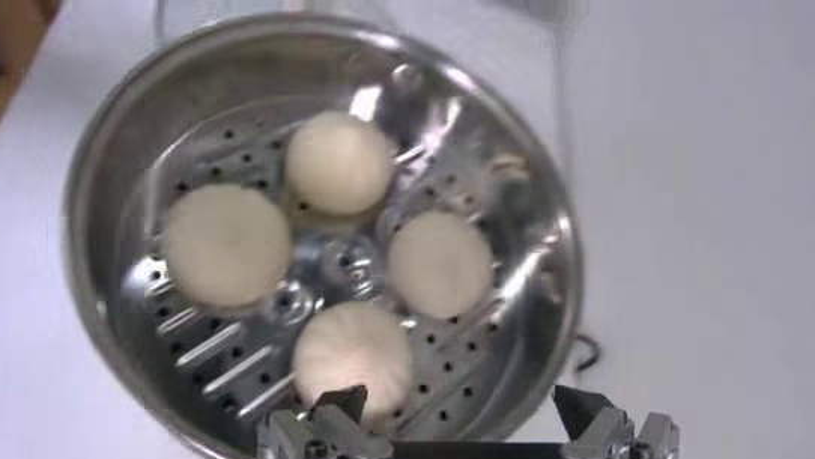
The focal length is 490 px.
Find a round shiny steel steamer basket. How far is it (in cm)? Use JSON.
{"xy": [194, 124], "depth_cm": 33.7}
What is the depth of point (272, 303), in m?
0.33
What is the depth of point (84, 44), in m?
0.50
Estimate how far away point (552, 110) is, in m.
0.71
